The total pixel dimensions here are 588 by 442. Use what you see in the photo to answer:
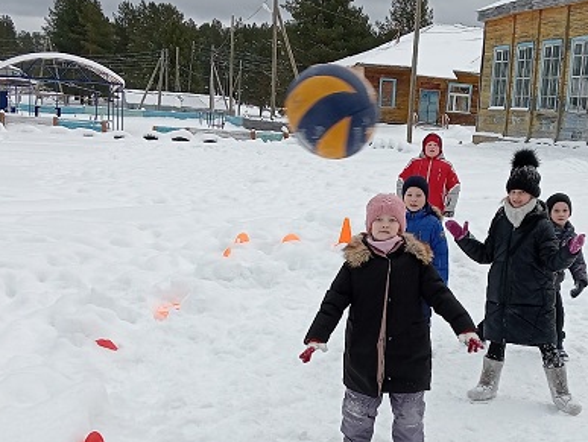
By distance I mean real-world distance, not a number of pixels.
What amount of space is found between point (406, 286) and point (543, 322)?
150cm

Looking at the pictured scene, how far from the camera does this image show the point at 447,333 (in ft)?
25.1

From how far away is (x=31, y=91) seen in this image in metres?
60.5

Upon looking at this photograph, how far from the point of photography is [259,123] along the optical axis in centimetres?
4544

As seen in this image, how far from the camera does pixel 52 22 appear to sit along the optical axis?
84928 mm

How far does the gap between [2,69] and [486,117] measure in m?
26.2

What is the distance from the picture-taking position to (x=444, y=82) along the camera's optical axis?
150ft

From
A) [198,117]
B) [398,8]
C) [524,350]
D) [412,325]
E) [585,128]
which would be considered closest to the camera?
[412,325]

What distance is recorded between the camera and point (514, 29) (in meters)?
28.6

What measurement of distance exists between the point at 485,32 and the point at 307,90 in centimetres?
2487

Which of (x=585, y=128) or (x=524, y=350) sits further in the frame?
(x=585, y=128)

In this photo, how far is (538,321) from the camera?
5.79 m

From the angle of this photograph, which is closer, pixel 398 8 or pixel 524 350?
pixel 524 350

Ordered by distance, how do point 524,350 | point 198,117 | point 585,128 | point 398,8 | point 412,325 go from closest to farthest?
point 412,325, point 524,350, point 585,128, point 198,117, point 398,8

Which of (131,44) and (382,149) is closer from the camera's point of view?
(382,149)

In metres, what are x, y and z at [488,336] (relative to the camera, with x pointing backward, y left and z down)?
(-6.04, -1.45, 0.86)

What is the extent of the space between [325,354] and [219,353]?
2.94 feet

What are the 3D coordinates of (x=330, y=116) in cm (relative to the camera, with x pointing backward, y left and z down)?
(-734, -33, -90)

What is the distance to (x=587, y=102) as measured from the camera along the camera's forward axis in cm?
2416

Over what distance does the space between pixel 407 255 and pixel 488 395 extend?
174 centimetres

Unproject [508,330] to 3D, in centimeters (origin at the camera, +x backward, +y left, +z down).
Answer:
(-588, -156, 79)

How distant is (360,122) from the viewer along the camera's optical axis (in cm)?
731

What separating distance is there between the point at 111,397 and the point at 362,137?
3121 mm
